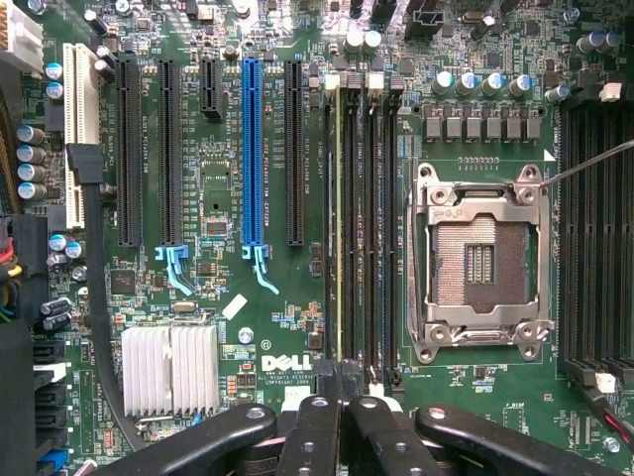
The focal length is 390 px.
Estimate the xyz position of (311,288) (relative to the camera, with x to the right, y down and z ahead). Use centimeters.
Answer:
(-0.2, 2.3, 20.0)

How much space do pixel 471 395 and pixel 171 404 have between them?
154 mm

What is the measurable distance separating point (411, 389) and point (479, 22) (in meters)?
0.19

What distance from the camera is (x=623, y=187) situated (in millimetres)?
205

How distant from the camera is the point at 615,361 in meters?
0.20

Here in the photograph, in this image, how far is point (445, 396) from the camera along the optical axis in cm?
20.4

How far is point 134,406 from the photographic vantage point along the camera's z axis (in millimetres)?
187

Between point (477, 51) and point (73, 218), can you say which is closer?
point (73, 218)

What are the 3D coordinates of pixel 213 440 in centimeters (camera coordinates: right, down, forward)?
(-2.3, 4.4, 8.7)

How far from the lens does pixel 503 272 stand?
202 millimetres

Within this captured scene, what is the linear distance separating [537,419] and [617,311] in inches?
2.82

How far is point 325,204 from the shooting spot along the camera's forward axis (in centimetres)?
19.8

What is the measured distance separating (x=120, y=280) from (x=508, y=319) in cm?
19.9

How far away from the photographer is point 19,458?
16.3 cm

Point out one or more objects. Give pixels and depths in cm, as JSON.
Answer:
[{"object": "open socket", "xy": [480, 260], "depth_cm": 20.2}, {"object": "stick", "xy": [339, 228], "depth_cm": 19.7}]

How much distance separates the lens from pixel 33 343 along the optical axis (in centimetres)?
18.9
